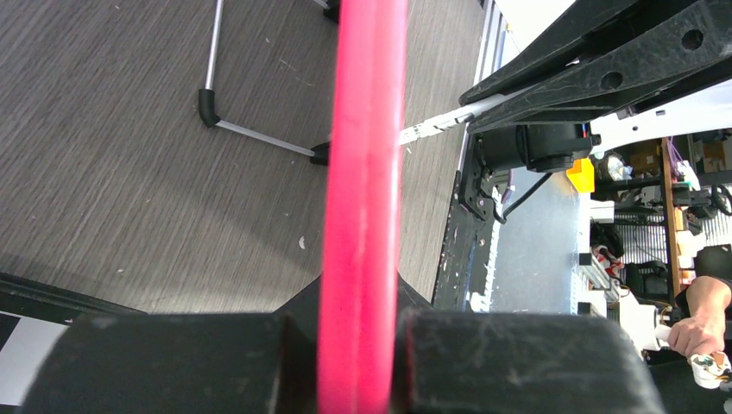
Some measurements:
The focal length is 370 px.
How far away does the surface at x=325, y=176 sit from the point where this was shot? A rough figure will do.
The distance between the lens and the surface at x=325, y=176 is 34 centimetres.
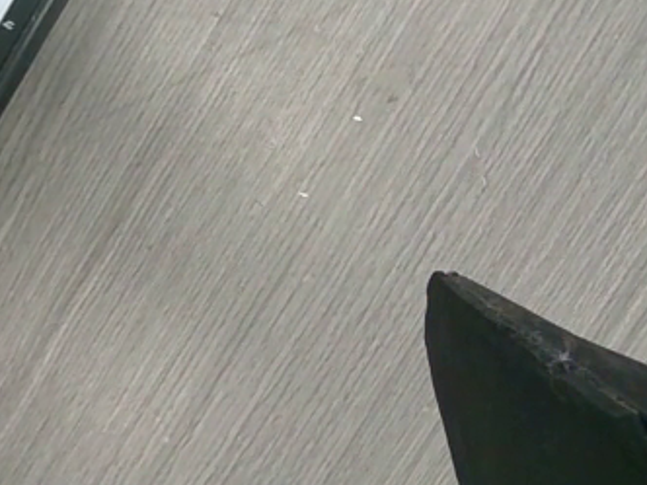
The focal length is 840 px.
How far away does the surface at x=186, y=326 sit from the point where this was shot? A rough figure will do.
The distance between the lens and the surface at x=186, y=326 is 32 centimetres.
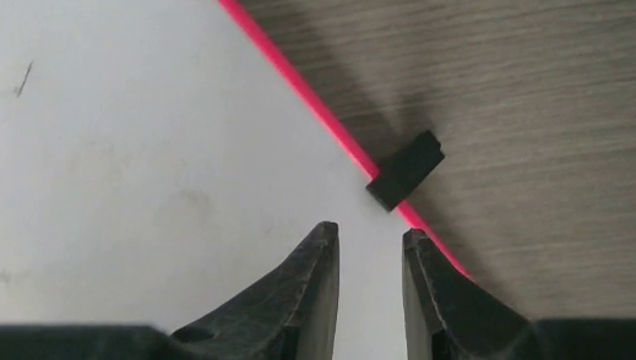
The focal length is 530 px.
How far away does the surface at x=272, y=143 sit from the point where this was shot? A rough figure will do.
The distance between the lens and the surface at x=272, y=143 is 19 centimetres.
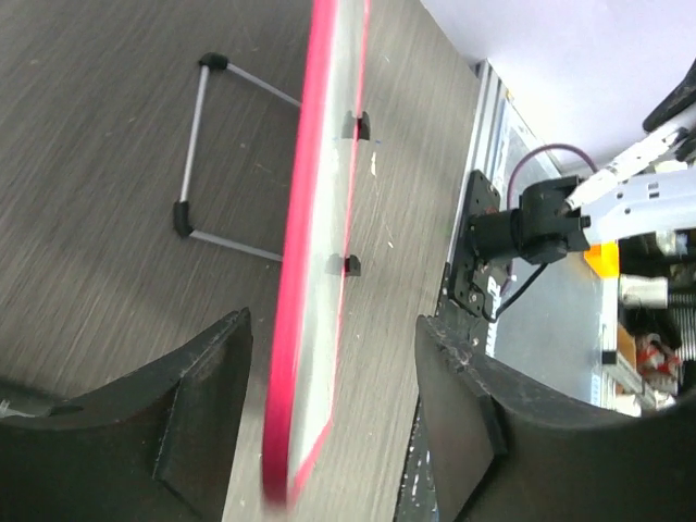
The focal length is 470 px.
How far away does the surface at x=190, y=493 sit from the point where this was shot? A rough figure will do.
The distance between the lens and the surface at x=190, y=493 is 9 centimetres.
